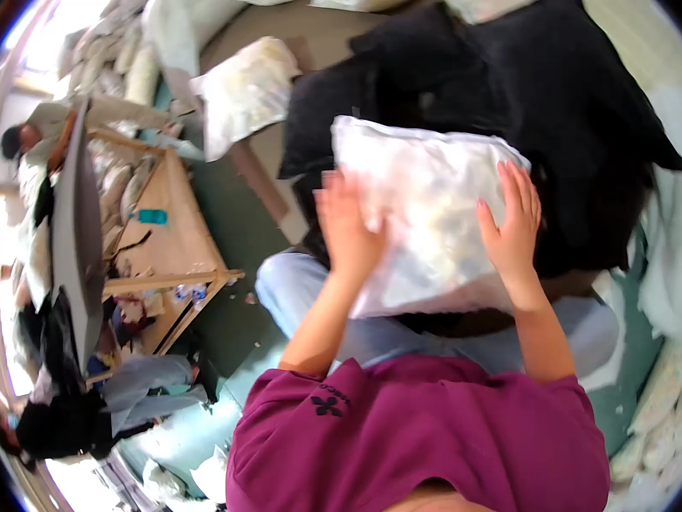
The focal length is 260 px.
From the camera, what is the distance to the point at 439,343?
1.670 ft

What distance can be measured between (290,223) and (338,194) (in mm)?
396

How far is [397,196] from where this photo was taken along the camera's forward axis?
382 millimetres

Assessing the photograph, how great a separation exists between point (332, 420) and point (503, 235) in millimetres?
303

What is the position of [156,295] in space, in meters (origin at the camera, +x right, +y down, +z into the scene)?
(-1.001, 0.209, 1.143)

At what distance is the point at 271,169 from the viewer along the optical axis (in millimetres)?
725

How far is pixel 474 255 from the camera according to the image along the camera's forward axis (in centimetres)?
37.1

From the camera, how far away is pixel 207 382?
4.346 ft

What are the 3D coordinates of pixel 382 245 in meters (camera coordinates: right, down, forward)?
(0.058, -0.016, 0.367)

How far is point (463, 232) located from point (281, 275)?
35.6 centimetres

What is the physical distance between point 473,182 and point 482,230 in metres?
0.099

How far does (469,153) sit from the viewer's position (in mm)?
381

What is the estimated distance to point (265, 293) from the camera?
55.3 centimetres

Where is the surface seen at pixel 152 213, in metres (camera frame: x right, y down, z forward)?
(-0.992, -0.228, 1.105)

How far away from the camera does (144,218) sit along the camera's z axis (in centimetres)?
106.4

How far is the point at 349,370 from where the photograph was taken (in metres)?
0.372
